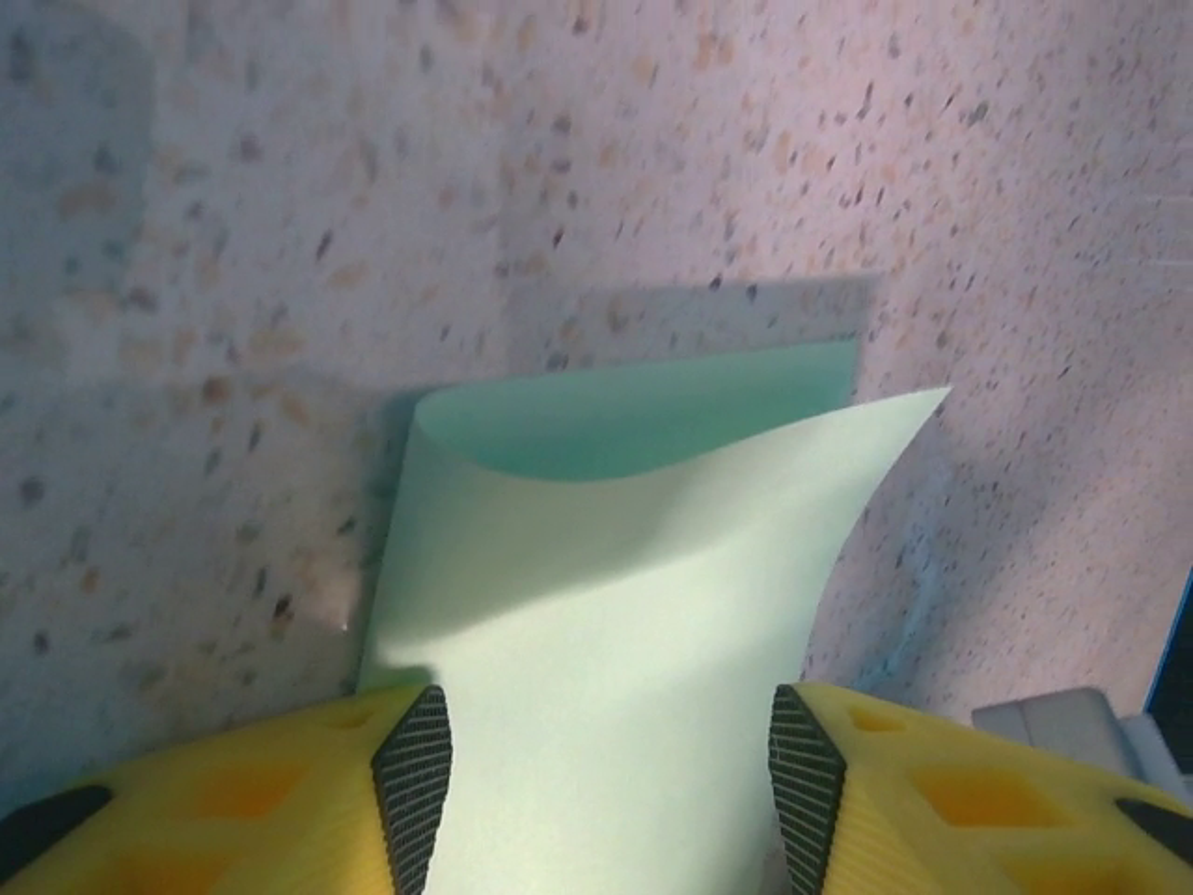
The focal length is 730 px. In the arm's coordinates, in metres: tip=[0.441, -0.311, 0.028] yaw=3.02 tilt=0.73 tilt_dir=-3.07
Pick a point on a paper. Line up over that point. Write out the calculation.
Paper: pixel (616, 539)
Going straight down, the gripper lands at: (538, 660)
Gap right in the picture ≈ 0.014 m
Gap up in the picture ≈ 0.015 m
Picture right, in the arm's axes = (cos(yaw), sin(yaw)) = (cos(3.02), sin(3.02)) = (-0.993, 0.121)
Picture up, in the arm's axes = (-sin(yaw), cos(yaw)) = (-0.121, -0.993)
Move = gap right × picture right + gap up × picture up = 0.014 × (-0.993, 0.121) + 0.015 × (-0.121, -0.993) = (-0.016, -0.013) m
New position = tip + move = (0.441, -0.311) + (-0.016, -0.013) = (0.425, -0.324) m
Length of the move = √((-0.016)² + (-0.013)²) = 0.021 m
Lined up already (within 0.02 m)? 0.021 ≥ 0.02, so no
